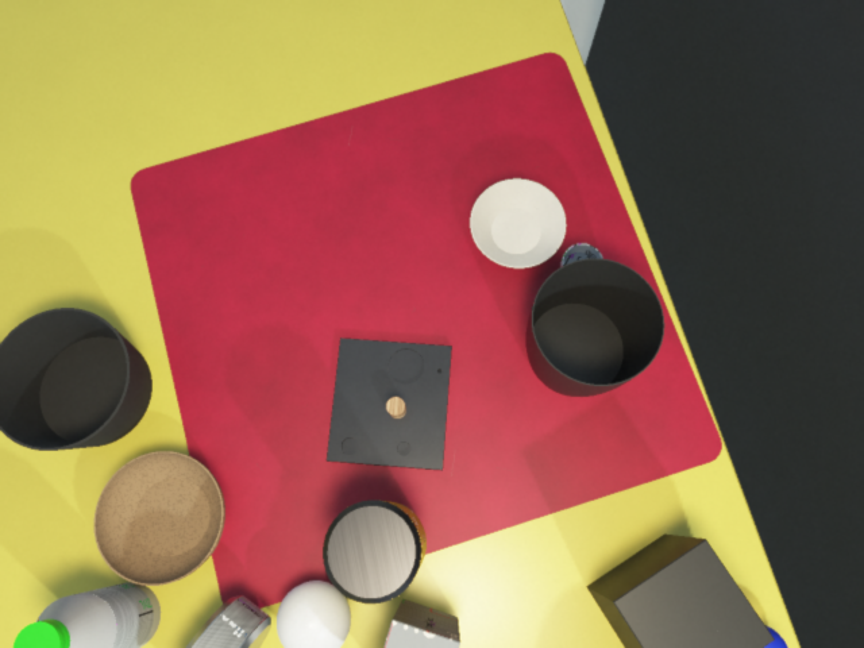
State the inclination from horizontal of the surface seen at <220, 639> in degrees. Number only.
30
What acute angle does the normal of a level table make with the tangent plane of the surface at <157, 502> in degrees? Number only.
90
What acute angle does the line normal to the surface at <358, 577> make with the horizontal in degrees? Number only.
90
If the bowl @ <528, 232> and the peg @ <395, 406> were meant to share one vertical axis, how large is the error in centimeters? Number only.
19.4
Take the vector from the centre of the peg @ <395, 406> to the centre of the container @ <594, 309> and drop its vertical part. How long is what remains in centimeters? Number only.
16.3
